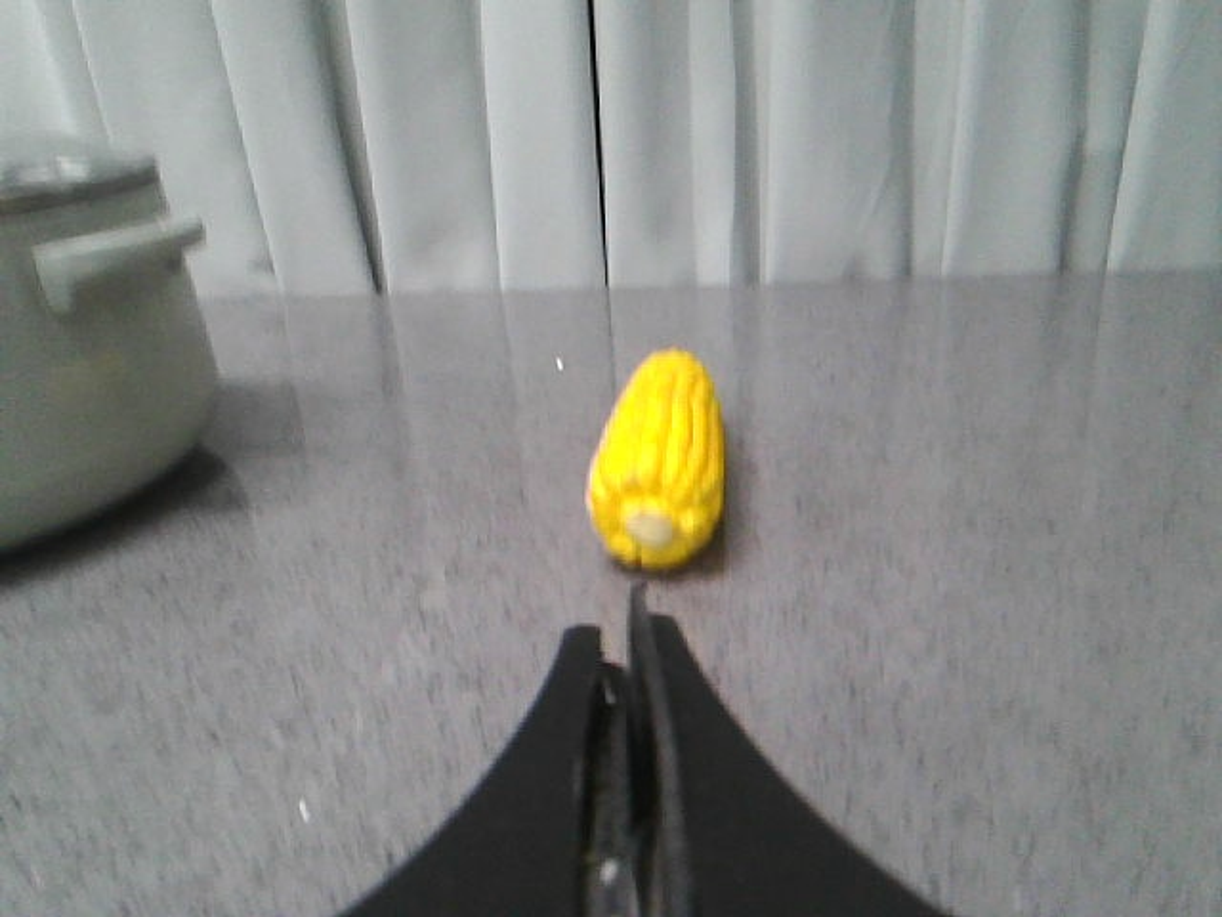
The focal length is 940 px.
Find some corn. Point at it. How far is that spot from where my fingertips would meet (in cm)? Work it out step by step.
Where the fingertips would meet: pixel (629, 694), depth ≈ 11.7 cm
Corn: pixel (655, 491), depth ≈ 33.6 cm
Ahead = object depth - fingertip depth = 33.6 - 11.7 = 21.9 cm
Right of the fingertips ≈ 1.5 cm
Down from the fingertips ≈ -1.2 cm
Distance = √(ahead² + right² + down²) = √(21.9² + 1.5² + (-1.2)²) = 22.0 cm
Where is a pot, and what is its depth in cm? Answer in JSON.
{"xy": [107, 367], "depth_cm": 38.7}
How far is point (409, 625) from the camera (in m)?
0.33
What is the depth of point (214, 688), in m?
0.30
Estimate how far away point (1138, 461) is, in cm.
41.7
